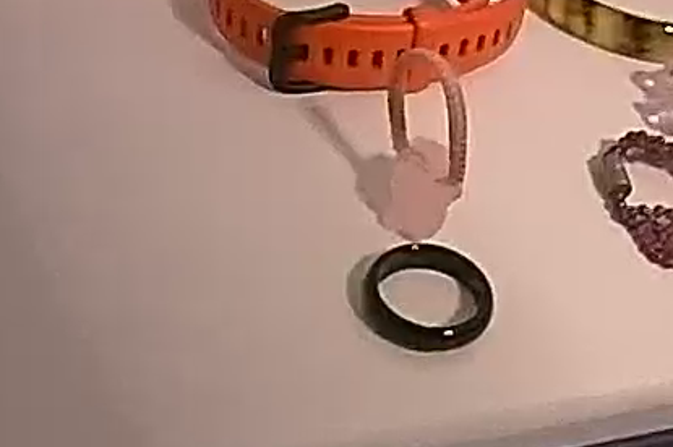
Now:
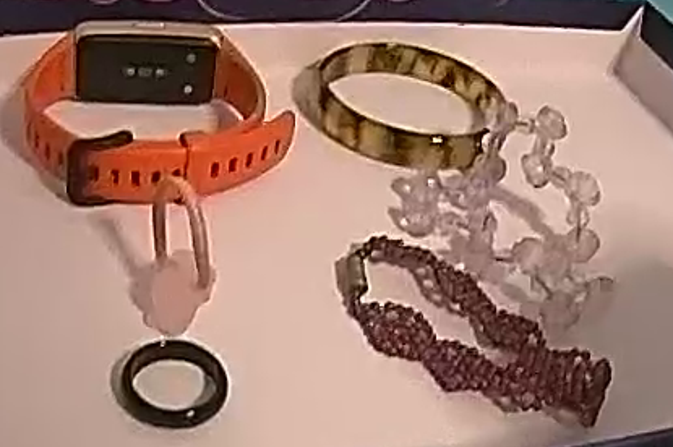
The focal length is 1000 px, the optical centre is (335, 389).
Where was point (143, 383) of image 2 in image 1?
[390, 294]
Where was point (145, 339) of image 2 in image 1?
[386, 243]
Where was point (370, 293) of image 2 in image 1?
[636, 195]
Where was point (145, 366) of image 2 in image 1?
[389, 275]
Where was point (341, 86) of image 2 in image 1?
out of view
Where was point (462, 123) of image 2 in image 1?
out of view
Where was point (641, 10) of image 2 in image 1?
out of view
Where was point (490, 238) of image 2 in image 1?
out of view
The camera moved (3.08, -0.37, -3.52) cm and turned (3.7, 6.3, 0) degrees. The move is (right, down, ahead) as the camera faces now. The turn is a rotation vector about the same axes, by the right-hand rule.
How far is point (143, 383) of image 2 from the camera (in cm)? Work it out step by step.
Same point in image 1: (390, 294)
Lens distortion: small
Corrected for the turn = (390, 294) rotated by (-3.7, -6.3, 0) degrees = (280, 359)
Disparity in x = 280 - 143 = 137 px
Pixels from centre = 280 - 335 = -55 px
Depth = (focal length * move right - pixels from centre * move ahead) / disparity = (1000 * 3.08 - (-55) * (-3.52)) / 137 = (3080 - 193.6) / 137 = 2886.4 / 137 = 21.1 cm
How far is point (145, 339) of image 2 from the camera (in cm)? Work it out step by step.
Same point in image 1: (386, 243)
Lens distortion: small
Corrected for the turn = (386, 243) rotated by (-3.7, -6.3, 0) degrees = (276, 308)
Disparity in x = 276 - 145 = 131 px
Pixels from centre = 276 - 335 = -59 px
Depth = (focal length * move right - pixels from centre * move ahead) / disparity = (1000 * 3.08 - (-59) * (-3.52)) / 131 = (3080 - 207.68) / 131 = 2872.32 / 131 = 21.9 cm
